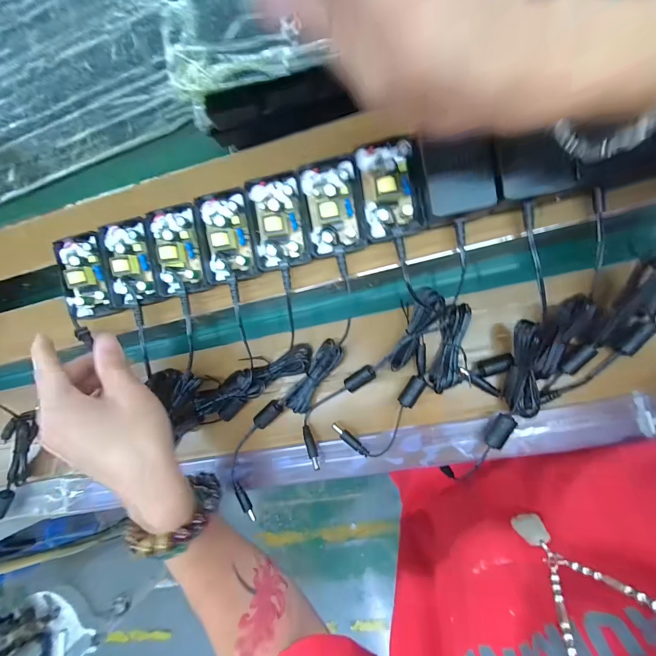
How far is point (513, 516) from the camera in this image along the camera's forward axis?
0.27 m

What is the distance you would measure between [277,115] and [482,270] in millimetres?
247

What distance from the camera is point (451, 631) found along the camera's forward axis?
0.23 meters

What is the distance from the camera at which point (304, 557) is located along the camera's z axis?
1.01 meters

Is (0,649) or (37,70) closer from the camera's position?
(37,70)

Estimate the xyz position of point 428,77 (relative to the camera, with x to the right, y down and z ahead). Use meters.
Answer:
(0.041, -0.102, 0.128)

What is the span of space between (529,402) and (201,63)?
366 millimetres

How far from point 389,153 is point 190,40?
186 millimetres

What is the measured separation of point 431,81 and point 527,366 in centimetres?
20.7

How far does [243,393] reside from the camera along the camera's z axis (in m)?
0.28

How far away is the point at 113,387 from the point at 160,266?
0.10 meters

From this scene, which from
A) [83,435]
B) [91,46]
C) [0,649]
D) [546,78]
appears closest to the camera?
[546,78]

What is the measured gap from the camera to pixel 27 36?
38.8 cm

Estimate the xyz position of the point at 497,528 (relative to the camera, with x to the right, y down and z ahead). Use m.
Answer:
(0.139, 0.165, 0.261)

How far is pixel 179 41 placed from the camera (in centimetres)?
25.3

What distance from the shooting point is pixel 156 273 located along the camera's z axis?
0.869ft

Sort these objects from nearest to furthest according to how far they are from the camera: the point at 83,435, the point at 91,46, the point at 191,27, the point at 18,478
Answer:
the point at 83,435, the point at 191,27, the point at 18,478, the point at 91,46

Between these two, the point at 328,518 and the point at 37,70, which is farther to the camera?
the point at 328,518

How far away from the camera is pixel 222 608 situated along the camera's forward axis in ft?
0.79

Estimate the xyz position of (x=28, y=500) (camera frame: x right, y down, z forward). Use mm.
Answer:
(-317, 183, 336)

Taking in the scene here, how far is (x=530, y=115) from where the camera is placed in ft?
0.48

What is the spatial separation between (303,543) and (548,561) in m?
0.99

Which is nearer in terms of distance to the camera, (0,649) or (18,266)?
(18,266)
